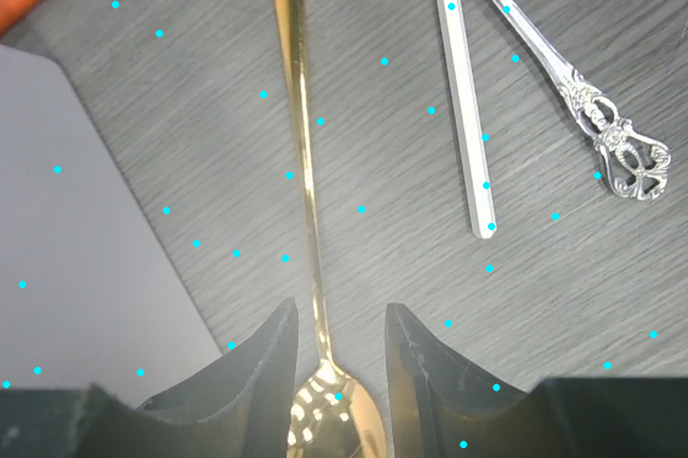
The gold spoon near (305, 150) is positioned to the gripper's left.
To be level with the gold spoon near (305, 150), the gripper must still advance 50 mm.
